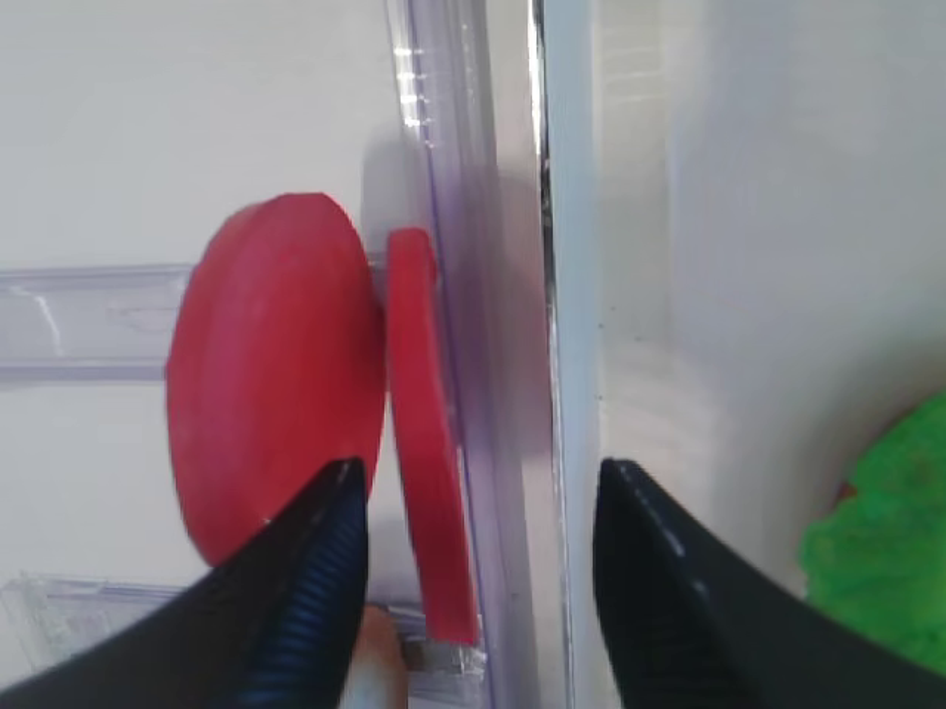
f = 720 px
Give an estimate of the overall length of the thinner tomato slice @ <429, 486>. 3.0 in
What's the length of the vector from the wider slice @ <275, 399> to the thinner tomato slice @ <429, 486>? 1.3 in
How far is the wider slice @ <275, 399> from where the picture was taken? 5.1 in
